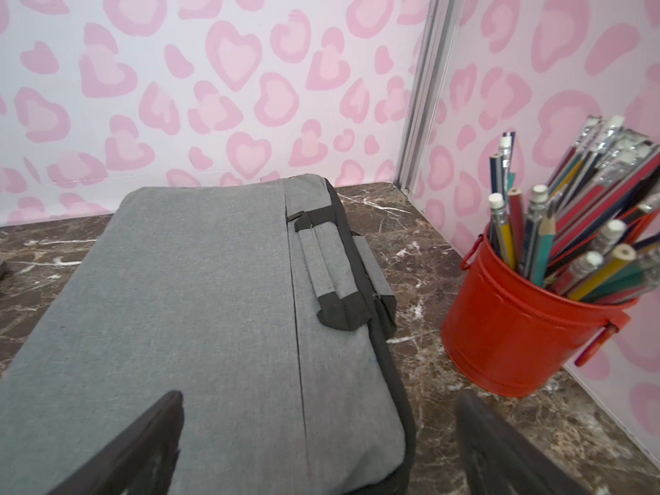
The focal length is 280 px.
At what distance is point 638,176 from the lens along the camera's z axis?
0.165 meters

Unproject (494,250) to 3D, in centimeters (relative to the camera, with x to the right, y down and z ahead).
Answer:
(12.1, 0.2, 21.0)

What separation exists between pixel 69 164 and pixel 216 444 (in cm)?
44.2

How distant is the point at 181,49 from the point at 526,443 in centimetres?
47.8

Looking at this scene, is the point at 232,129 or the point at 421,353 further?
the point at 232,129

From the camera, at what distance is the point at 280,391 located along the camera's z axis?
206 millimetres

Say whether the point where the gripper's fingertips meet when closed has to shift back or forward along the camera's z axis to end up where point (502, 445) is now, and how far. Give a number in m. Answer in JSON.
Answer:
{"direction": "back", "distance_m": 0.021}

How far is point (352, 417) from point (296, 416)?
3.9 cm

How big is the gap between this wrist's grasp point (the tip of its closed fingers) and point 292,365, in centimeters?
13.5

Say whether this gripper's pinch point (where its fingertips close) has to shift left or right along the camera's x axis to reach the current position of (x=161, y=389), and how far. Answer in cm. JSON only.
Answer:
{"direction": "left", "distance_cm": 12.2}

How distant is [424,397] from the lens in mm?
244

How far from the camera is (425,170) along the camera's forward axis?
0.533m

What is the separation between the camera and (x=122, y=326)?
0.231 m

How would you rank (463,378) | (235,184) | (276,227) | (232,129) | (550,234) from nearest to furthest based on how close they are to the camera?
(550,234)
(463,378)
(276,227)
(232,129)
(235,184)

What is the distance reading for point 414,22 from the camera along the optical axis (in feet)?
1.396

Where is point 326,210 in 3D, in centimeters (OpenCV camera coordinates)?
(-0.6, -4.6, 37.3)

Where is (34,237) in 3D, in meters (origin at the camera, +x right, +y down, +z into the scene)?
(-0.402, -0.012, 0.358)

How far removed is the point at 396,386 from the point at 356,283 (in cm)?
10.1

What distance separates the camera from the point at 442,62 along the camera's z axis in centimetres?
44.0

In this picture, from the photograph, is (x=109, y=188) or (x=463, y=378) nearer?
(x=463, y=378)

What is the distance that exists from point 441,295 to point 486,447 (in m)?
0.264

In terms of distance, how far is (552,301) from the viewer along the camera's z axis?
0.182m

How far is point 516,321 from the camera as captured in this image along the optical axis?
0.204 meters

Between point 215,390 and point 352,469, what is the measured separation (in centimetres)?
10.9

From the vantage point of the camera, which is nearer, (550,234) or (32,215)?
(550,234)

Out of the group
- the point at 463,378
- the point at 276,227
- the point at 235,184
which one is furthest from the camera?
the point at 235,184

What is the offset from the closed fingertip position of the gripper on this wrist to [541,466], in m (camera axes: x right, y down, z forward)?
(0.053, -0.004, -0.029)
